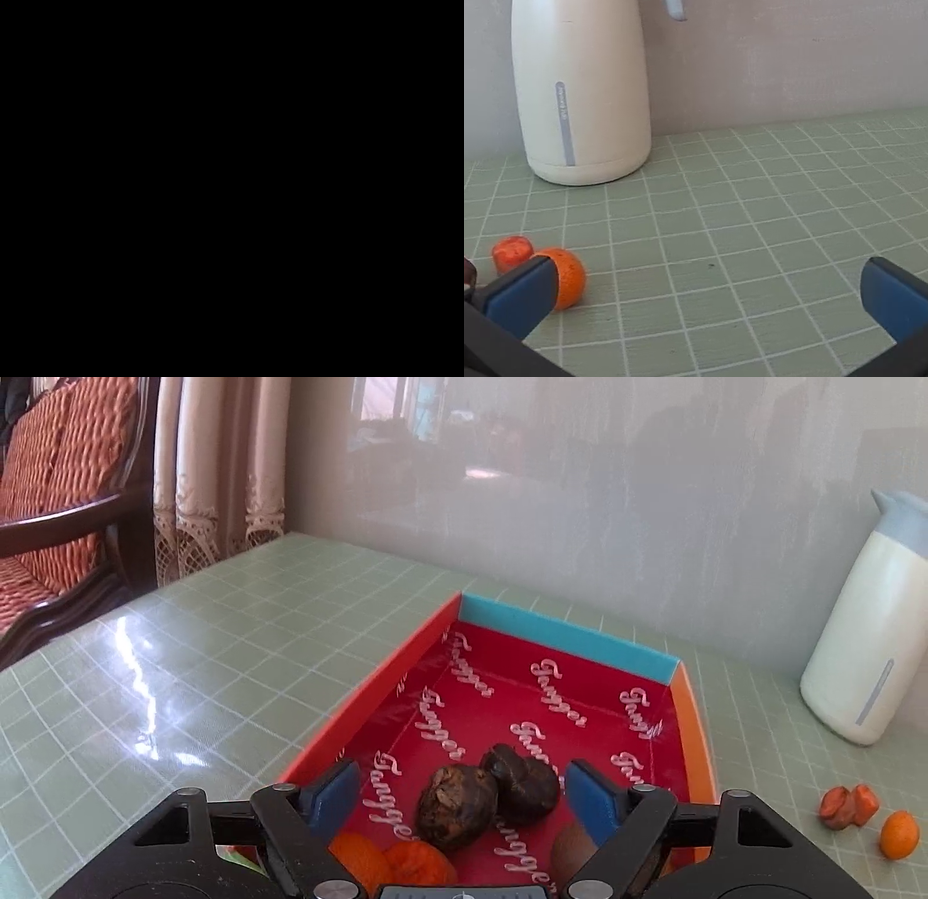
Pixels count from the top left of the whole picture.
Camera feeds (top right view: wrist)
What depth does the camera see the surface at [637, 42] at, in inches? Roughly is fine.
That's 16 in.
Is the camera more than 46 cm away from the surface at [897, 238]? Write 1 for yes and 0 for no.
0
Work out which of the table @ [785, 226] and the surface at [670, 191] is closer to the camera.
The table @ [785, 226] sits closer.
